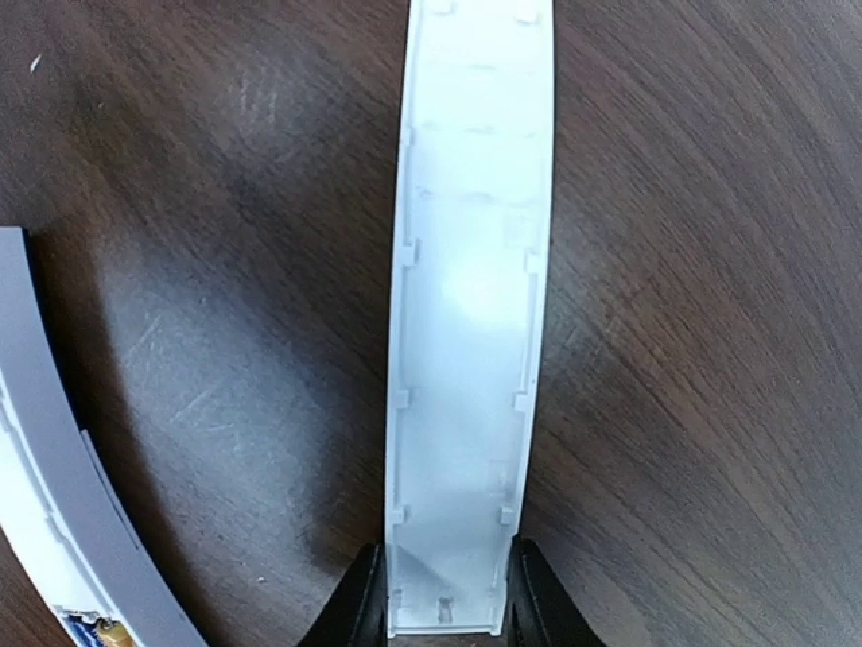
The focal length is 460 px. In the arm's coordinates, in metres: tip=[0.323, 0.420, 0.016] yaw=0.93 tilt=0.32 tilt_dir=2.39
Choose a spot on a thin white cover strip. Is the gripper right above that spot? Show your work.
Thin white cover strip: pixel (477, 111)
Going straight down, the gripper lands at: (444, 559)
Offset right in the picture ≈ 0.007 m
Offset up in the picture ≈ 0.095 m
Picture right, in the arm's axes = (cos(yaw), sin(yaw)) = (cos(0.93), sin(0.93)) = (0.598, 0.802)
Picture up, in the arm's axes = (-sin(yaw), cos(yaw)) = (-0.802, 0.598)
Move = offset right * picture right + offset up * picture up = 0.007 * (0.598, 0.802) + 0.095 * (-0.802, 0.598) = (-0.072, 0.062) m
Goal = tip + move = (0.323, 0.420) + (-0.072, 0.062) = (0.251, 0.482) m
Length of the move = sqrt((-0.072)^2 + 0.062^2) = 0.095 m
Lined up (within 0.02 m)? 0.095 >= 0.02, so no
